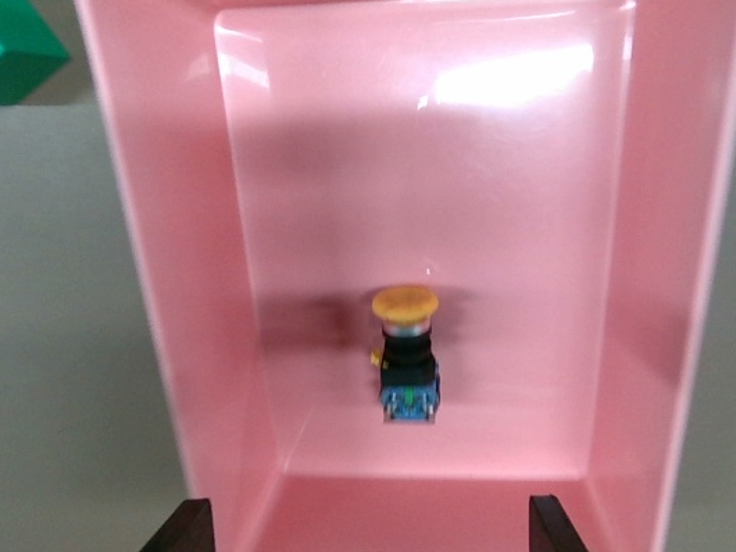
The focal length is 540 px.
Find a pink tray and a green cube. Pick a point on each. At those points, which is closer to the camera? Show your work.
Pink tray: at (510, 142), depth ≈ 29.3 cm
Green cube: at (10, 52), depth ≈ 25.9 cm
Depths: 25.9 < 29.3
Answer: green cube
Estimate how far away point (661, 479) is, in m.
0.251
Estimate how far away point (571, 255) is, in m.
0.313
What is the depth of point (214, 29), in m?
0.286
